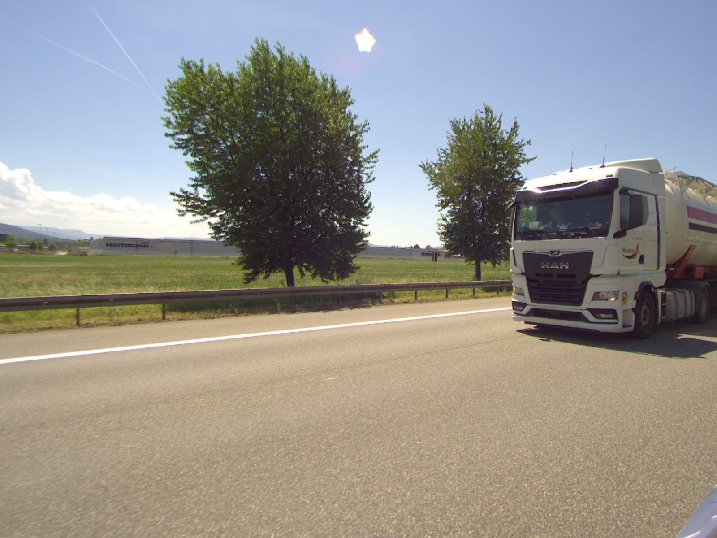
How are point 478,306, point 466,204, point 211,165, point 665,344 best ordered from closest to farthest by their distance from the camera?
point 665,344, point 478,306, point 211,165, point 466,204

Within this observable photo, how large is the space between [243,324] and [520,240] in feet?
22.3

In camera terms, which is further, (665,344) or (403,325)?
(403,325)

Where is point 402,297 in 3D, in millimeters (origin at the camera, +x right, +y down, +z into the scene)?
(1887, 1193, 18900)

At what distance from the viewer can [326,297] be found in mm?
17909

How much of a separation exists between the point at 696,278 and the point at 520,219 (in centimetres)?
540

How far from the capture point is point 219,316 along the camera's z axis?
40.5 feet

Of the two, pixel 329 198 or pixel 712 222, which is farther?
pixel 329 198

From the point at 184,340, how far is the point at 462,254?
2384 cm

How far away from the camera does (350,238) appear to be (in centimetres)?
2181

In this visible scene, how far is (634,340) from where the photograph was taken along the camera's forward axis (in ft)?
28.4

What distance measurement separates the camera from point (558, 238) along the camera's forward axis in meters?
9.40

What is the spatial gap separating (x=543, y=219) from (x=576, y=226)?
778mm

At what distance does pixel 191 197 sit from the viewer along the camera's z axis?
1686 cm

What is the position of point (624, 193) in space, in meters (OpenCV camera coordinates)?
(5.20, -1.42, 8.49)

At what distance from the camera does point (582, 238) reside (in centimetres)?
897

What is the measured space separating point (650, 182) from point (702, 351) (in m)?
3.57

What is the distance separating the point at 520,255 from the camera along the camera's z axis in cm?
1020

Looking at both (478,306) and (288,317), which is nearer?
(288,317)

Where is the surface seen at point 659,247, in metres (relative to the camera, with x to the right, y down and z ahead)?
(7.25, -0.50, 10.46)

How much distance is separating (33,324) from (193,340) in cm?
500

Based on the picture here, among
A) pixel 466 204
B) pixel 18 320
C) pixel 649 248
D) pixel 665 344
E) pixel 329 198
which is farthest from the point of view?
pixel 466 204

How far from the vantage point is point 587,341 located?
27.3 feet
